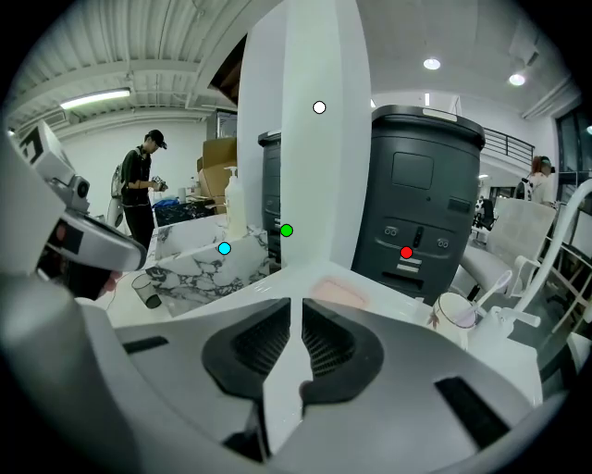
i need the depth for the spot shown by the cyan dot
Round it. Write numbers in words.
forty-six centimetres
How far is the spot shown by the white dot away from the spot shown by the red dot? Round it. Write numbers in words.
sixty centimetres
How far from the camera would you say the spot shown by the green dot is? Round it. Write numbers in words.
forty-nine centimetres
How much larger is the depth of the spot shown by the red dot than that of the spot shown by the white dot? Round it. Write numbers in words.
twenty-one centimetres
